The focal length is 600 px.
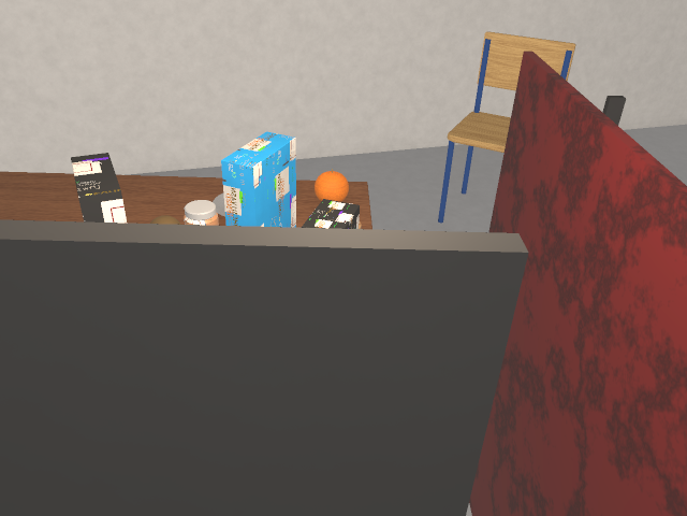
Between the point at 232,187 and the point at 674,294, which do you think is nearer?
the point at 674,294

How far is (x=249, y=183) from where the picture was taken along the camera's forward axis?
3.276 ft

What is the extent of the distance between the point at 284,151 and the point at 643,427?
27.88 inches

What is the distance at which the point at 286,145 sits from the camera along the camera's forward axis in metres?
1.070

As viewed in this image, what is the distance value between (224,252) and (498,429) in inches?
48.59

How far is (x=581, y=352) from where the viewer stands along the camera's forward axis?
958 mm

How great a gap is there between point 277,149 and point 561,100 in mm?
514

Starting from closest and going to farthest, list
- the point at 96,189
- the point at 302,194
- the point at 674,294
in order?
the point at 674,294 → the point at 96,189 → the point at 302,194

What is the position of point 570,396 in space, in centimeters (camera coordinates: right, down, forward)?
(37.9, 23.0, 99.5)

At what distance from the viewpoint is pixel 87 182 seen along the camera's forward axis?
2.961ft

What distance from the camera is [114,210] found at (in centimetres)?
89.4

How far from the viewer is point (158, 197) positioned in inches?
52.06

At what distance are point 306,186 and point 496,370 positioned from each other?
3.547 ft

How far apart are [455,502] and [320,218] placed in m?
0.573

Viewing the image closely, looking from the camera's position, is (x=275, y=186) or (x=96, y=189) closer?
(x=96, y=189)

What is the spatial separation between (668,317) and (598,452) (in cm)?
27.8

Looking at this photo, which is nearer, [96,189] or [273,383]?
[273,383]

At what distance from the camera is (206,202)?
108.7 cm

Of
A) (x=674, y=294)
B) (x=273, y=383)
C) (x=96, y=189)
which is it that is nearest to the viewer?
(x=273, y=383)

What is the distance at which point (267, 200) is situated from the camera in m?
1.056

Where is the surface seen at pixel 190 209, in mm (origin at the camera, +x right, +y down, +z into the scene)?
(-273, -87, 1064)

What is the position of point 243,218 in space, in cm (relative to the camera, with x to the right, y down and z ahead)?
(-17.5, -6.8, 104.2)

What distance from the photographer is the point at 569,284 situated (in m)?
1.011
